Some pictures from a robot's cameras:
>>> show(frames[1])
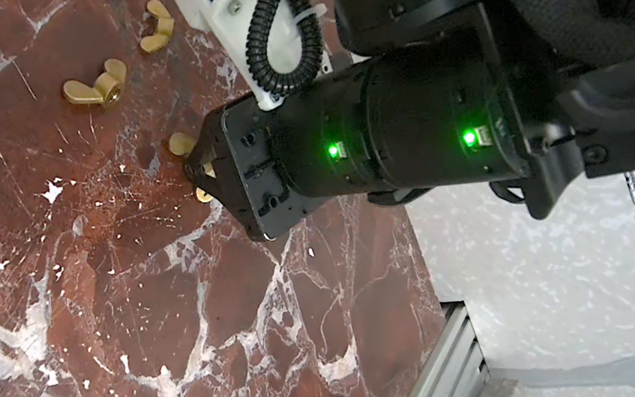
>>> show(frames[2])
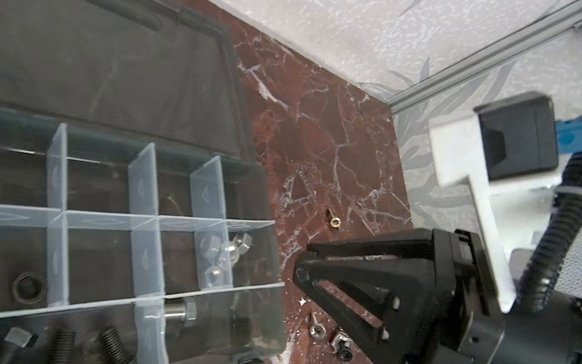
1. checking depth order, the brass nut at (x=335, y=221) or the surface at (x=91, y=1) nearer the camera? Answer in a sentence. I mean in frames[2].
Of the brass nut at (x=335, y=221) and the surface at (x=91, y=1), the camera is closer to the surface at (x=91, y=1).
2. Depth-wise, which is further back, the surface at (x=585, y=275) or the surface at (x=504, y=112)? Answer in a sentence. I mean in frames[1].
Depth comparison of the surface at (x=585, y=275) and the surface at (x=504, y=112): the farther is the surface at (x=585, y=275).
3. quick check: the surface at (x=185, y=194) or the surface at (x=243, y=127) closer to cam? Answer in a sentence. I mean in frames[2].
Out of the surface at (x=185, y=194) and the surface at (x=243, y=127), closest to the camera is the surface at (x=185, y=194).
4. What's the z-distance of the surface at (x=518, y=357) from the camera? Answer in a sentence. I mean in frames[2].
From the lens, the surface at (x=518, y=357) is about 181 mm away.
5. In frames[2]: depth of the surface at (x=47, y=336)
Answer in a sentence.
The surface at (x=47, y=336) appears at a camera distance of 222 mm.
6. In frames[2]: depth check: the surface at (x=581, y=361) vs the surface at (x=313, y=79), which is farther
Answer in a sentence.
Comparing the surface at (x=313, y=79) and the surface at (x=581, y=361), the more distant object is the surface at (x=313, y=79).
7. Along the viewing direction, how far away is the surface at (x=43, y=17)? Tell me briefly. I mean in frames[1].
The depth of the surface at (x=43, y=17) is 265 mm.
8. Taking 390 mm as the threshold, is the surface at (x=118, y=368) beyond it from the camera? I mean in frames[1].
No
